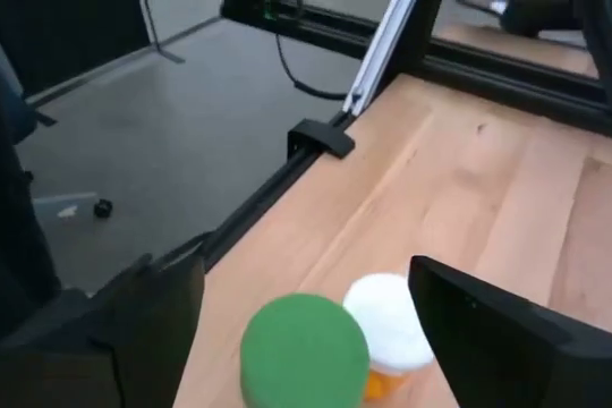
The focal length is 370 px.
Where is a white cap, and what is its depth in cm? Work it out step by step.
Location: (377, 299)
Edge pixels: (369, 275), (403, 371)
Size in pixels = sqrt((403 - 369)**2 + (371 - 275)**2) = 102 px
Real size ~ 4.2 cm
Depth = focal length * real size / size in pixels = 370 * 4.2 / 102 = 15.2 cm
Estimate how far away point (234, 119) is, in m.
1.704
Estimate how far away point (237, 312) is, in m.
0.234
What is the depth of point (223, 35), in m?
2.299
